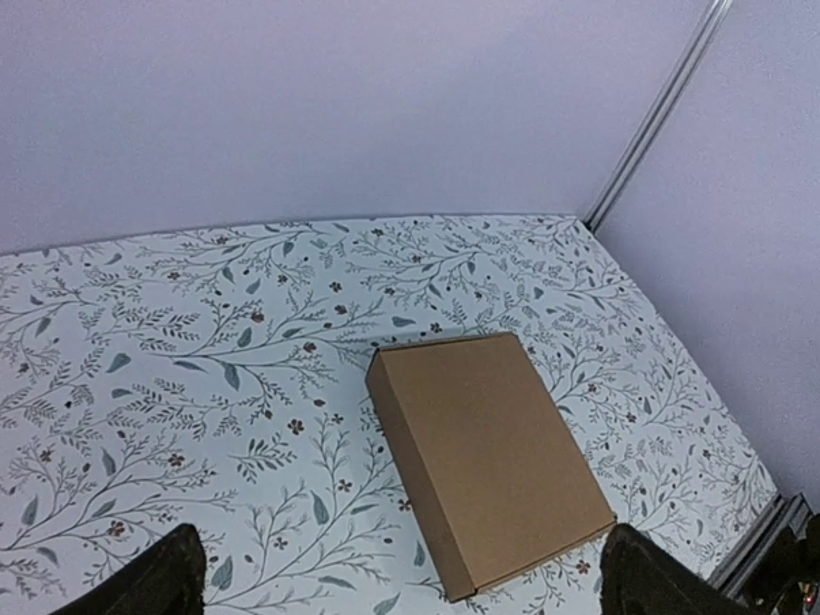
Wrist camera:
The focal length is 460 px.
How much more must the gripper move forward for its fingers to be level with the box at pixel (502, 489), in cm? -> Still 24.4 cm.
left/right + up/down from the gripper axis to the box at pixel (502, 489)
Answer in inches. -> The gripper should go 3.7 in right and 9.0 in down.
